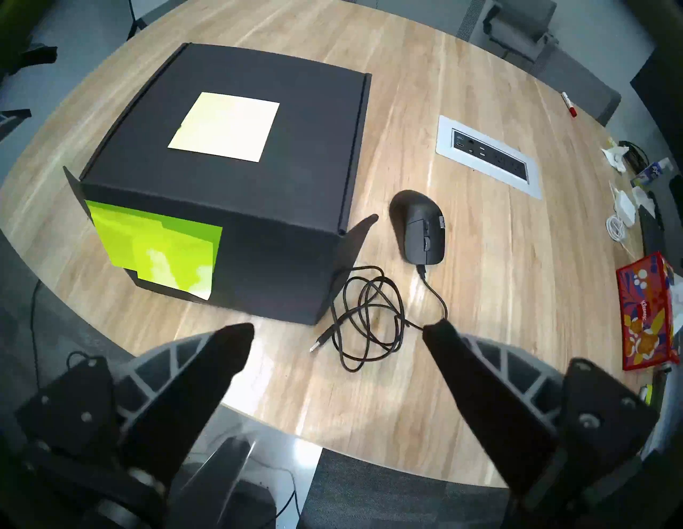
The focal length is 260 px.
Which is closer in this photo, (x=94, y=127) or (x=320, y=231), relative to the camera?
(x=320, y=231)

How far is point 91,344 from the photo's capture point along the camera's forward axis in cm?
84.6

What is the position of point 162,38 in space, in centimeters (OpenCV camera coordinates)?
(-41.9, -52.0, 48.4)

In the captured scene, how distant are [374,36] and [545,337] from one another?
2.544ft

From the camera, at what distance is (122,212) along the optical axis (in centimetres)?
18.9

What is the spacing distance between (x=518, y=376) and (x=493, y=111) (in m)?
0.708

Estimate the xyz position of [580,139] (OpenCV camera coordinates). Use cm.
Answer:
(73.7, -35.9, 63.9)

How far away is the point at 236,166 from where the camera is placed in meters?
0.196

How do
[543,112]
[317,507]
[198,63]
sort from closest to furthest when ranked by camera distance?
[198,63] → [543,112] → [317,507]

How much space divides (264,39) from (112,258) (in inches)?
22.81

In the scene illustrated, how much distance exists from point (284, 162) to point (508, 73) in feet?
2.925

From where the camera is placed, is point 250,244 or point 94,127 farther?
point 94,127

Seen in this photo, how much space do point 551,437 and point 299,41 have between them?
738 millimetres

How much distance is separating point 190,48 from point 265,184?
0.720 feet

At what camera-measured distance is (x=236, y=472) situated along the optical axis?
564 millimetres

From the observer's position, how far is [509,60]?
171.9 centimetres

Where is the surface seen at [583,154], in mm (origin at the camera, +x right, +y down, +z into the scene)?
(704, -292, 605)

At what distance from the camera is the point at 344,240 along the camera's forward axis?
0.198 m

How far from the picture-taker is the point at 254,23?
0.548 metres

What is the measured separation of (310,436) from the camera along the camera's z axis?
0.266 metres

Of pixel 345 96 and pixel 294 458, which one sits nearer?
pixel 345 96

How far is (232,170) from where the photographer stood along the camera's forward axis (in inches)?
7.65

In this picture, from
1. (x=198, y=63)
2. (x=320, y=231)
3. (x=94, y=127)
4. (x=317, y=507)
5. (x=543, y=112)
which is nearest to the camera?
(x=320, y=231)
